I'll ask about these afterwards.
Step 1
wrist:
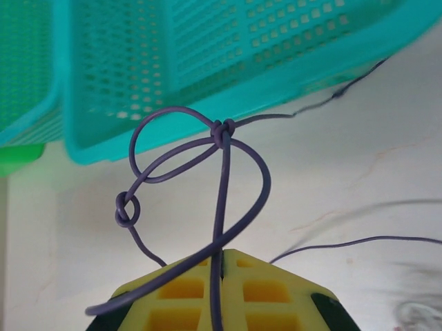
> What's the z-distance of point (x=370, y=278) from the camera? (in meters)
About 0.180 meters
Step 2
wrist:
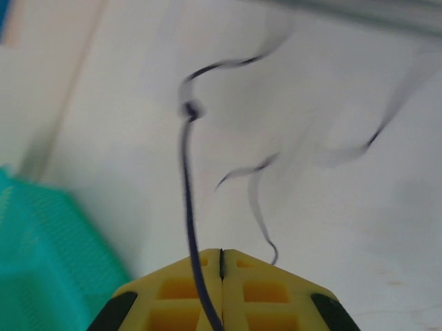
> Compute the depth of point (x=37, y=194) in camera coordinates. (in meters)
About 0.429 meters
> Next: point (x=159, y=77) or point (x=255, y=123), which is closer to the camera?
Point (x=255, y=123)
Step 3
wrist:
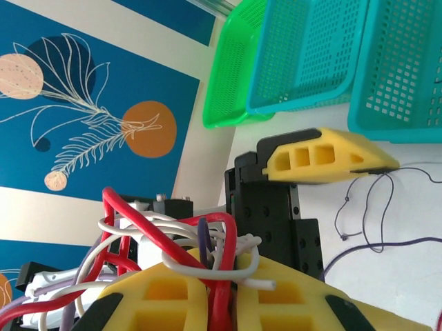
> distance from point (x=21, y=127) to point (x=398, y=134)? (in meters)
About 0.738 meters
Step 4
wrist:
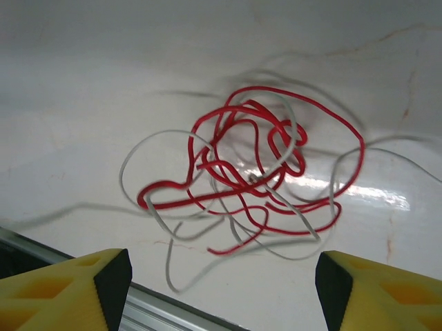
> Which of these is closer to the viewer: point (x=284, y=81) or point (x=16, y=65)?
Point (x=284, y=81)
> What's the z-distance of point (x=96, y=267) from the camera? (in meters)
About 0.075 meters
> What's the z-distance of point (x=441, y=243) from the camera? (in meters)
About 0.136 meters
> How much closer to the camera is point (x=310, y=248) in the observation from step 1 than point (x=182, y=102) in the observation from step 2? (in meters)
0.159 meters
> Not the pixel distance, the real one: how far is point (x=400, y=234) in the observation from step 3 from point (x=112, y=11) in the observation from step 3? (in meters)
About 0.789 meters
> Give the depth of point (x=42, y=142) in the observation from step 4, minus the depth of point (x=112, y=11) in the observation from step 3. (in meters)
-0.451 meters
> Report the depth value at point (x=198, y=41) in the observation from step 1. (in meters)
About 0.283 meters
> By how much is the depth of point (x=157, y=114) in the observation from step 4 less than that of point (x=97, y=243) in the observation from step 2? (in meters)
0.239 meters
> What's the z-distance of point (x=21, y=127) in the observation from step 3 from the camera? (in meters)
About 0.624 meters
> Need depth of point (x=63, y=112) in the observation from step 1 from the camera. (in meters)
About 0.228 meters
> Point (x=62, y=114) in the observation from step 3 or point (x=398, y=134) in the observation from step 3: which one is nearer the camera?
Point (x=398, y=134) in the observation from step 3
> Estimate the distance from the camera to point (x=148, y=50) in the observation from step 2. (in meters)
About 0.413 meters
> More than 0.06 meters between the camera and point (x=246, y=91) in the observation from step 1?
Yes
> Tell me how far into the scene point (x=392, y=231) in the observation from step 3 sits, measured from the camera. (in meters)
About 0.383 meters
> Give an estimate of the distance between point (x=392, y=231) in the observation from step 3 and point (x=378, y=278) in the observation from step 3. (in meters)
About 0.070 meters
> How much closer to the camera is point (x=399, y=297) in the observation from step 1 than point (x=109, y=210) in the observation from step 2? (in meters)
0.266 meters
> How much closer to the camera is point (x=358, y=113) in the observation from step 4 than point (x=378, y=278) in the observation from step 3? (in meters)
0.255 meters
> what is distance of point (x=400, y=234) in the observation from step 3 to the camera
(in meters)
About 0.372 meters
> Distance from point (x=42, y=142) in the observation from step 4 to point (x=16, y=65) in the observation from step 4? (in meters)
About 0.064 meters
